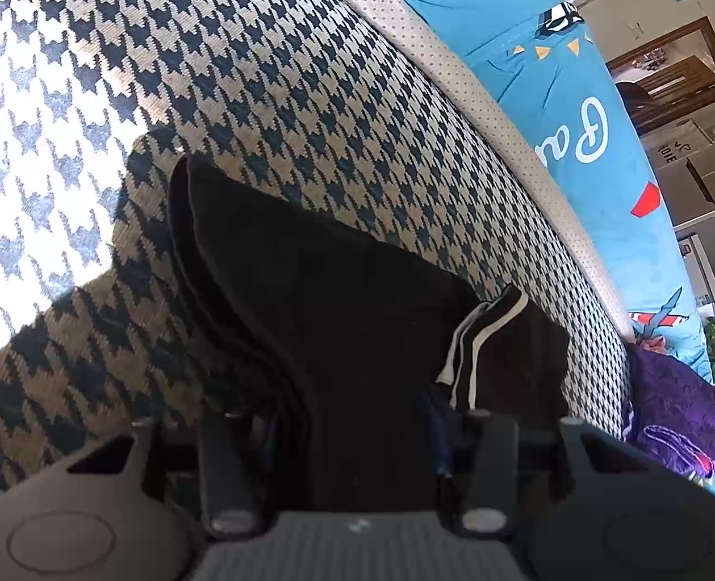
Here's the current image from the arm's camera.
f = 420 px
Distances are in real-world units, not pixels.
Point (109, 154) to point (419, 150), how far? Answer: 9.3 inches
Point (339, 277) to point (465, 230), how far? Answer: 6.6 inches
Point (449, 208) to point (456, 270), how far? Answer: 2.0 inches
Compare the depth of point (605, 86) and point (465, 230); which is closer to the camera? Answer: point (465, 230)
Camera distance of point (109, 154)? Answer: 6.0 inches
nearer the camera? point (456, 270) or point (339, 277) Answer: point (339, 277)
How far does point (419, 150) lie from the point of view of this shot? Answer: 12.7 inches
